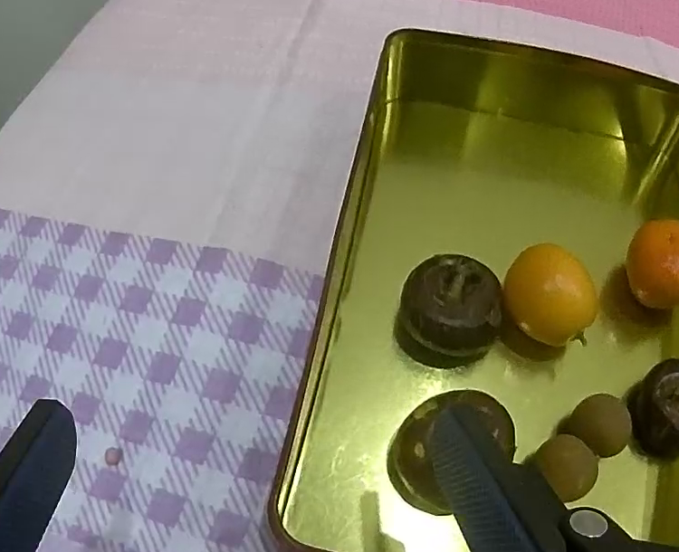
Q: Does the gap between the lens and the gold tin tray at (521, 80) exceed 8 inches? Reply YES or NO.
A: YES.
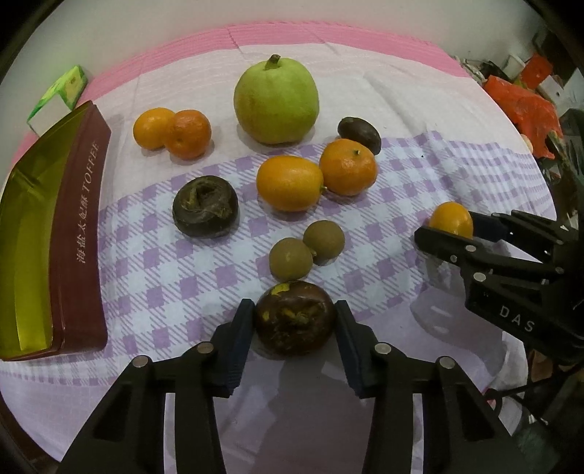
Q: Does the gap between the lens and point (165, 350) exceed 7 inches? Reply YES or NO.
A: NO.
